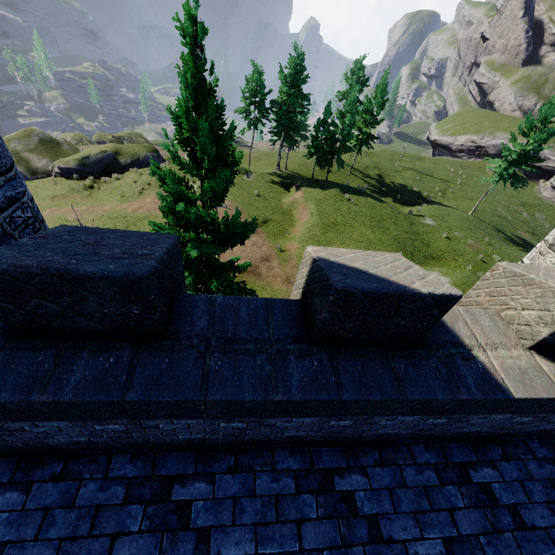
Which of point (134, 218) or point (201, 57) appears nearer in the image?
point (201, 57)

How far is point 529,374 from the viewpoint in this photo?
344cm

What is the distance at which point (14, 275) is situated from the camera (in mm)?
2188

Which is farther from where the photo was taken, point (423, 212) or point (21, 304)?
point (423, 212)

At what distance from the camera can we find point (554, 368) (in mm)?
3557

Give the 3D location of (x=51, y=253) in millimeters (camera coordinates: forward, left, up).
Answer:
(2420, 1970, 208)

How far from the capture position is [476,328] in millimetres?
3840

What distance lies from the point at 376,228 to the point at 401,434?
26409 mm

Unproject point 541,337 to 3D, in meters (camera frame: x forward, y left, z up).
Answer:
(3.56, -3.39, -0.77)

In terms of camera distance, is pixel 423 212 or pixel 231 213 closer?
pixel 231 213

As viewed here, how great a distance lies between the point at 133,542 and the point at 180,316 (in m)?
2.53

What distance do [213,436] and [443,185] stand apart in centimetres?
5344

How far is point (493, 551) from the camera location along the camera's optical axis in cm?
352

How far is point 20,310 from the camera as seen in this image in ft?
8.19

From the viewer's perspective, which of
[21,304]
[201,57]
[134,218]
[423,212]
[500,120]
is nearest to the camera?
[21,304]

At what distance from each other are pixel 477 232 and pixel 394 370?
3717 centimetres

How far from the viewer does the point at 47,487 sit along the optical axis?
3.27 metres

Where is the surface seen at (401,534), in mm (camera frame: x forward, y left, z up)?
(3500, -1559, -3243)

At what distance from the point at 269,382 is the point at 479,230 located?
39770 millimetres

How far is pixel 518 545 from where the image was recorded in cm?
363

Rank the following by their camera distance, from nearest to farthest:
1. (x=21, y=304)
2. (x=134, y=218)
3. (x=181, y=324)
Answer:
(x=21, y=304) → (x=181, y=324) → (x=134, y=218)

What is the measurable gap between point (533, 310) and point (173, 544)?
5.26 meters

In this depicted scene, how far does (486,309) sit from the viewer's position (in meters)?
4.33
